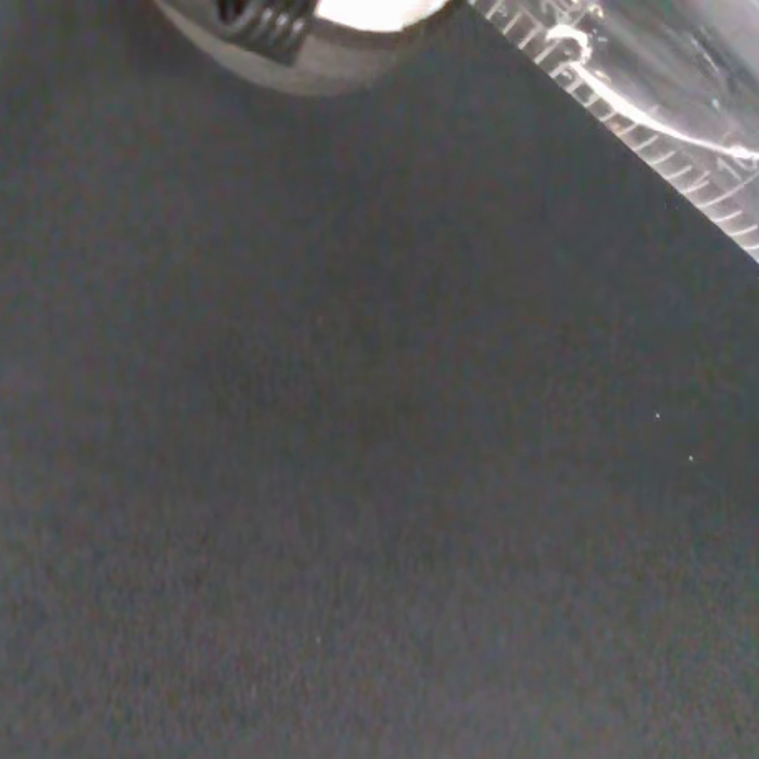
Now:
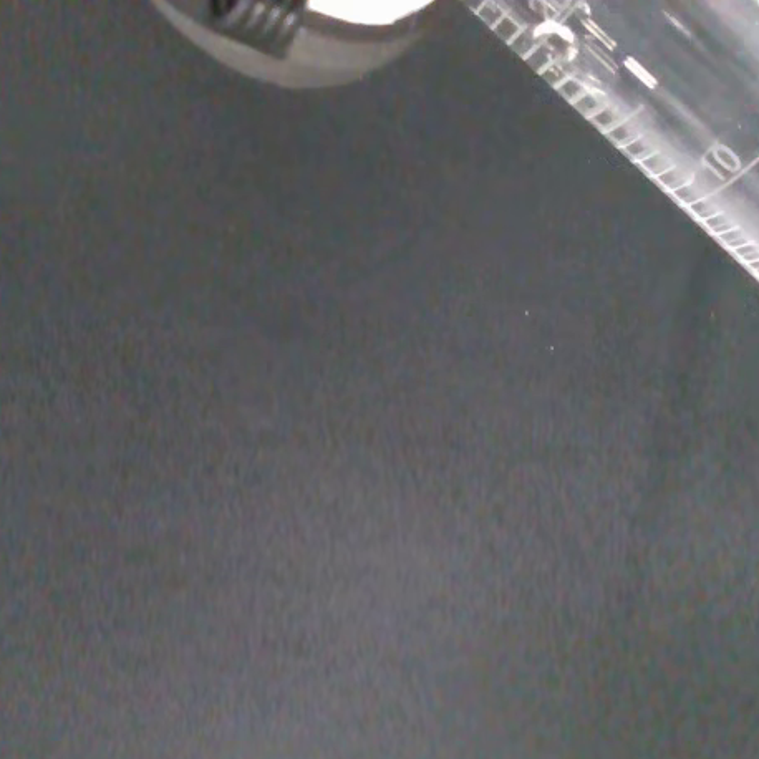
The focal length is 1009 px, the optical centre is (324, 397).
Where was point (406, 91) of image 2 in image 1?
[508, 173]
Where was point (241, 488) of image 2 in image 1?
[321, 611]
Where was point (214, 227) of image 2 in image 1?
[300, 321]
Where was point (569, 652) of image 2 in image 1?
out of view
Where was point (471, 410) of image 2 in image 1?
[590, 530]
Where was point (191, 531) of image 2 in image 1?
[265, 659]
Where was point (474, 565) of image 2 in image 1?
[600, 725]
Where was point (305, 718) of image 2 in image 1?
out of view
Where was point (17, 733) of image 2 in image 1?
out of view
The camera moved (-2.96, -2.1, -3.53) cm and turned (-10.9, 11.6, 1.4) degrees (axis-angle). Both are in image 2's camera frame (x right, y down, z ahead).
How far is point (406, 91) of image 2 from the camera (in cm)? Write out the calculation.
In image 1: (508, 173)
Lens distortion: small
Without the rotation = (508, 173) rotated by (10.9, -11.6, -1.4) degrees = (298, -37)
Disparity in y = -37 - 91 = -128 px
Pixels from centre = -37 - 397 = -434 px
Depth = (focal length * move down - pixels from centre * move ahead) / disparity = (1009 * (-2.1) - (-434) * (-3.53)) / (-128) = (-2118.9 - 1532.02) / (-128) = -3650.92 / (-128) = 28.5 cm
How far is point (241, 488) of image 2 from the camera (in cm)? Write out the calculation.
In image 1: (321, 611)
Lens distortion: small
Without the rotation = (321, 611) rotated by (10.9, -11.6, -1.4) degrees = (118, 420)
Disparity in x = 118 - 241 = -123 px
Pixels from centre = 118 - 324 = -206 px
Depth = (focal length * move right - pixels from centre * move ahead) / disparity = (1009 * (-2.96) - (-206) * (-3.53)) / (-123) = (-2986.64 - 727.18) / (-123) = -3713.82 / (-123) = 30.2 cm
